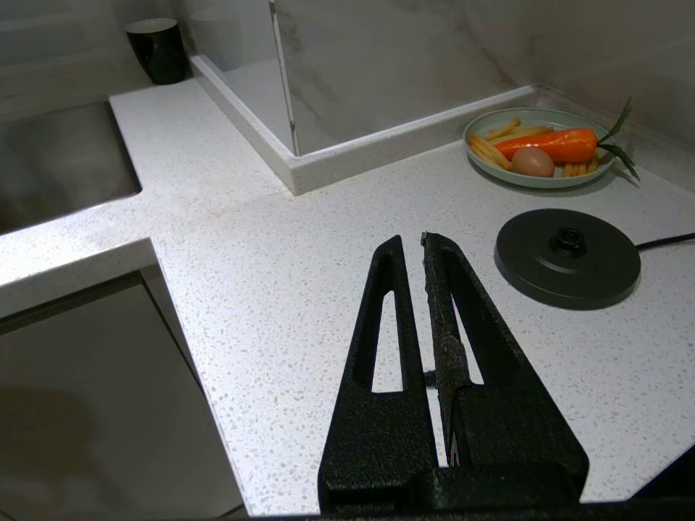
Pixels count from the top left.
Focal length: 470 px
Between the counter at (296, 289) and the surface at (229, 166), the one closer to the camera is the counter at (296, 289).
